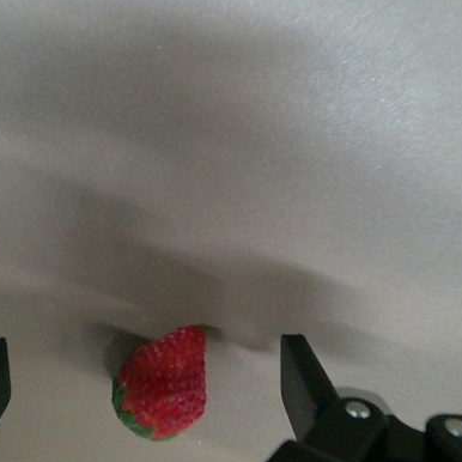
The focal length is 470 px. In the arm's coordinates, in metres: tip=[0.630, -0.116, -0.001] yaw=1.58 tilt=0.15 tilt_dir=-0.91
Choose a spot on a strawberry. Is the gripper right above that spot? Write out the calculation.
Strawberry: at (158, 385)
Where the gripper would land: (146, 350)
Error right in the image ≈ 0.007 m
Error up in the image ≈ -0.001 m
Image right, in the arm's axes = (cos(yaw), sin(yaw)) = (cos(1.58), sin(1.58)) = (-0.009, 1.000)
Image up, in the arm's axes = (-sin(yaw), cos(yaw)) = (-1.000, -0.009)
Move = error right × image right + error up × image up = 0.007 × (-0.009, 1.000) + (-0.001) × (-1.000, -0.009) = (0.001, 0.007) m
Target = tip + move = (0.630, -0.116) + (0.001, 0.007) = (0.631, -0.109) m
Distance to move = √(0.001² + 0.007²) = 0.007 m
Lined up (within 0.02 m)? 0.007 < 0.02, so yes
